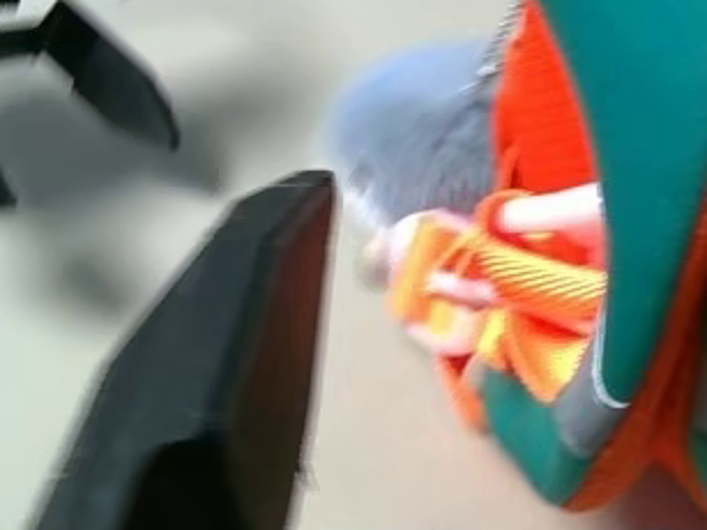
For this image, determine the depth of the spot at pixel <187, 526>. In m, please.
0.087 m
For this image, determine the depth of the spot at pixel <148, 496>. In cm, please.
8.2 cm
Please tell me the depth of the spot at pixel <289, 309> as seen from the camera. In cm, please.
10.6 cm
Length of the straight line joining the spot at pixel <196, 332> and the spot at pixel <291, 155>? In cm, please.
27.7 cm
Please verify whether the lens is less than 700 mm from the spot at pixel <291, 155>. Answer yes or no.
yes
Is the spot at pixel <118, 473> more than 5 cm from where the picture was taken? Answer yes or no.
yes
